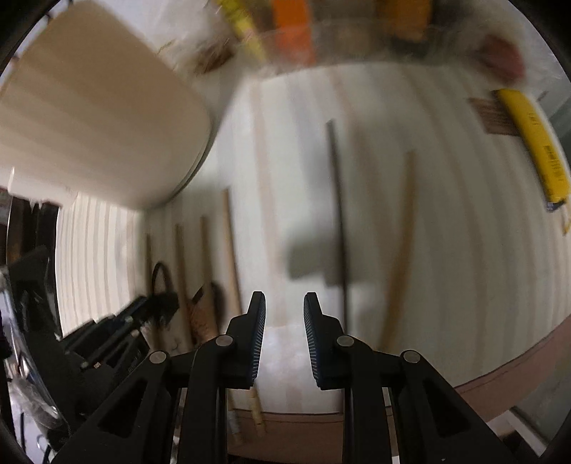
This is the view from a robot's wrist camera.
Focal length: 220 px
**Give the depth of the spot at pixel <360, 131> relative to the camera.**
17.2 centimeters

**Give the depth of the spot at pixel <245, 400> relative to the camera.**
16.9 centimeters

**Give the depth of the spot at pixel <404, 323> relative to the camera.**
14.6 centimeters

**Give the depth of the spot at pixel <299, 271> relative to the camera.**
17.3 centimeters

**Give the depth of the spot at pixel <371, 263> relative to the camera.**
15.9 centimeters

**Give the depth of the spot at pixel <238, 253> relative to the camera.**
18.8 centimeters

